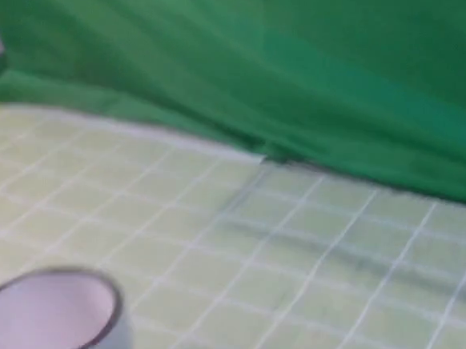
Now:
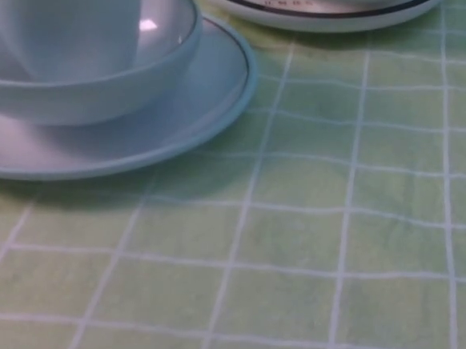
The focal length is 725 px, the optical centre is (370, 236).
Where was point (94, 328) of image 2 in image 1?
out of view
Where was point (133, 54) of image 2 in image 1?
out of view
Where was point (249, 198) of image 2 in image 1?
out of view
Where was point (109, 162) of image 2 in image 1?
out of view
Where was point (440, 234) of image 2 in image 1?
out of view
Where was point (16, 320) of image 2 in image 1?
out of view
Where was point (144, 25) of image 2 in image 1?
out of view
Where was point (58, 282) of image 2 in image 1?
out of view
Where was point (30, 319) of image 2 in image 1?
out of view
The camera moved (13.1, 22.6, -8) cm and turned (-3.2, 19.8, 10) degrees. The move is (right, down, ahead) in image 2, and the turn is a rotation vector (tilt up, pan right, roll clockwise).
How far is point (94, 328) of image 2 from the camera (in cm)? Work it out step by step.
Match in image 1: out of view, so can't triangulate
Depth by eye ~ 28.6 cm
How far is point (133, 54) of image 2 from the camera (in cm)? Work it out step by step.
Match in image 1: out of view, so can't triangulate
Depth by eye ~ 36.9 cm
